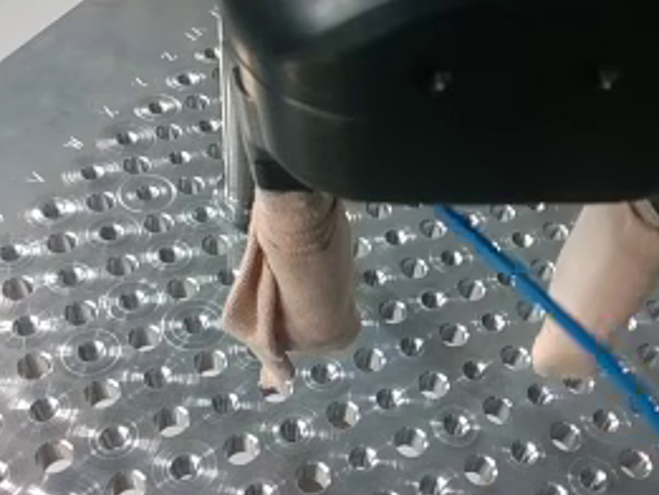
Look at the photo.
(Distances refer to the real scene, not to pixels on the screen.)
est. distance the spot at (188,448) to the spot at (160,157) = 113 mm
the spot at (152,89) distance from the spot at (233,132) = 82 mm
distance between the spot at (122,448) and the spot at (468,430) = 91 mm
range to the spot at (160,157) = 275 mm
the spot at (152,89) depth estimate = 300 mm
the spot at (190,54) depth from viewpoint = 317 mm
